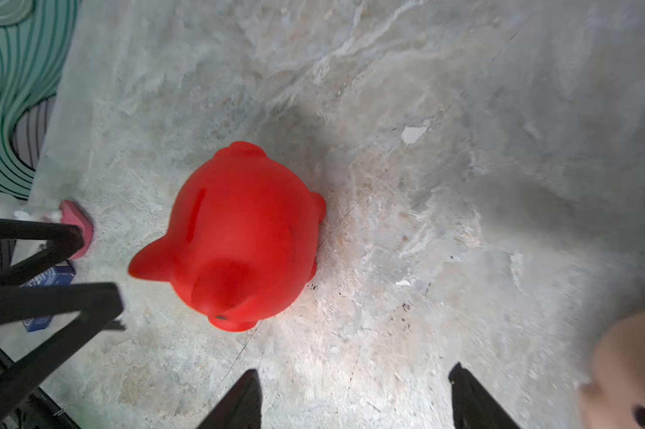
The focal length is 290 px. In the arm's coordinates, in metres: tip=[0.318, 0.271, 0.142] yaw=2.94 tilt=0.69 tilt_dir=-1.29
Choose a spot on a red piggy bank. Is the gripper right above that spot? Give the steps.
Red piggy bank: pixel (232, 255)
Spot straight below the gripper: (416, 314)
Error right in the image ≈ -0.092 m
Error up in the image ≈ 0.039 m
Image right, in the arm's axes = (cos(yaw), sin(yaw)) = (cos(2.94), sin(2.94)) = (-0.980, 0.200)
Image up, in the arm's axes = (-sin(yaw), cos(yaw)) = (-0.200, -0.980)
Move = error right × image right + error up × image up = -0.092 × (-0.980, 0.200) + 0.039 × (-0.200, -0.980) = (0.082, -0.057) m
Goal = tip + move = (0.318, 0.271) + (0.082, -0.057) = (0.400, 0.214) m
Length of the move = √(0.082² + (-0.057)²) = 0.100 m
Lined up (within 0.02 m)? 0.100 ≥ 0.02, so no
